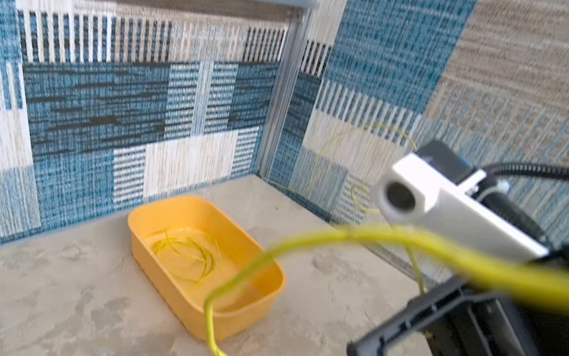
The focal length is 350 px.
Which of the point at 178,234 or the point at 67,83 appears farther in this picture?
the point at 178,234

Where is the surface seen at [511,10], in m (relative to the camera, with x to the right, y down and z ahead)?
(0.310, -0.220, 0.631)

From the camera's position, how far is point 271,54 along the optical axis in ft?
2.683

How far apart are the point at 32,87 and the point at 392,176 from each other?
1.586 feet

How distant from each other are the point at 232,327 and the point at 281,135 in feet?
1.856

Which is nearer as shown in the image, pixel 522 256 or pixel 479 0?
pixel 522 256

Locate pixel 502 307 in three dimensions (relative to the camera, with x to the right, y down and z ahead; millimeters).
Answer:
(101, 60, 196)

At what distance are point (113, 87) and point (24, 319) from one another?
361 mm

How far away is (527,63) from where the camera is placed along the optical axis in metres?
0.630

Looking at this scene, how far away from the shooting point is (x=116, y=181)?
0.614m

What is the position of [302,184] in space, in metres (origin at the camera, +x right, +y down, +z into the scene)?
(0.035, 0.019, 0.904)

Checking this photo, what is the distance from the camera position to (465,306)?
0.201 m

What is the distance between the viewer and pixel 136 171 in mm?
644

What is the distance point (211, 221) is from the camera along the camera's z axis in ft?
1.964

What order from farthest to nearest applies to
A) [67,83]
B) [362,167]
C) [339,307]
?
[362,167] → [339,307] → [67,83]

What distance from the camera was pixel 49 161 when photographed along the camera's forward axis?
0.496 meters

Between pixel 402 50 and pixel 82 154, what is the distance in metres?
0.595

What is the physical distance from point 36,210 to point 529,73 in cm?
78.5

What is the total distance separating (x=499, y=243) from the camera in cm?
22.3

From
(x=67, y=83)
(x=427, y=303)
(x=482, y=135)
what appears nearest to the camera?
(x=427, y=303)

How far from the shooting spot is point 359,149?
0.805 meters

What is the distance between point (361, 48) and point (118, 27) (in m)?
0.467

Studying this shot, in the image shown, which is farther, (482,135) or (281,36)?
(281,36)
